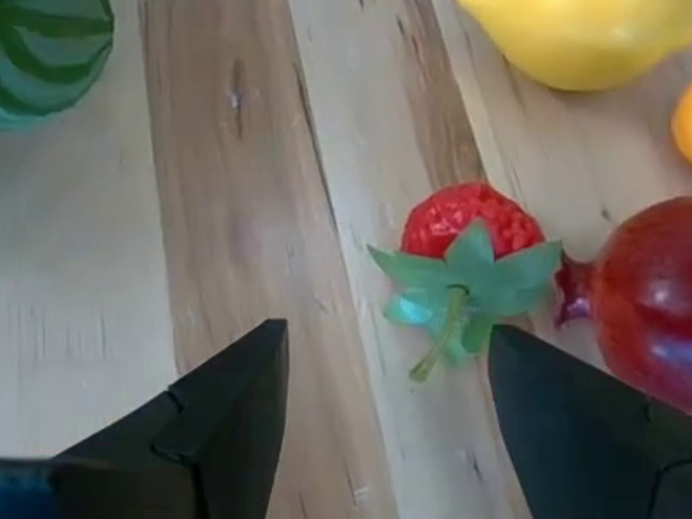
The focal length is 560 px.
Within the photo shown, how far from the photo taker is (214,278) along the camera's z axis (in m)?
0.14

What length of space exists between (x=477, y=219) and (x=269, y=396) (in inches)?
2.27

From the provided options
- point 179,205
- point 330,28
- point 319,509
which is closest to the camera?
point 319,509

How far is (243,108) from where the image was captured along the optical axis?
0.508ft

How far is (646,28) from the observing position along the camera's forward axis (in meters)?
0.14

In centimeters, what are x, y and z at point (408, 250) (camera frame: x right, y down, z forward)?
(1.4, -0.2, 12.6)

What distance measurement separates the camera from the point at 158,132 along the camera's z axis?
150mm

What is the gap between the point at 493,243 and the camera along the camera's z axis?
116 millimetres

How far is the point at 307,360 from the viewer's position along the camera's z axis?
133mm

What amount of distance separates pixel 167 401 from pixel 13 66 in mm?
80

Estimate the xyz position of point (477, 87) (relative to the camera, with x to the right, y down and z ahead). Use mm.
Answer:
(39, -50, 164)

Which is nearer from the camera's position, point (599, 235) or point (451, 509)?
point (451, 509)

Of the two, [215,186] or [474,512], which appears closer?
[474,512]

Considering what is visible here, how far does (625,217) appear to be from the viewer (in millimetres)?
154

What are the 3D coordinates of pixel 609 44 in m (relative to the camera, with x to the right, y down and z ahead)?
(0.066, -0.054, 0.141)

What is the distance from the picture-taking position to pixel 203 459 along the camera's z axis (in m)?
0.06

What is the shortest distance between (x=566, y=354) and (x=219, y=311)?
0.263 ft

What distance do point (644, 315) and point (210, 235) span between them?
100mm

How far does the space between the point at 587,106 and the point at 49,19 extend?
0.14 meters

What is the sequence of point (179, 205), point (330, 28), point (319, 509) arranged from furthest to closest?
1. point (330, 28)
2. point (179, 205)
3. point (319, 509)

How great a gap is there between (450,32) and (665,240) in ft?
0.30

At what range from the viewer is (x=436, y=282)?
0.395 feet

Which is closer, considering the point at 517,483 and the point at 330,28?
the point at 517,483
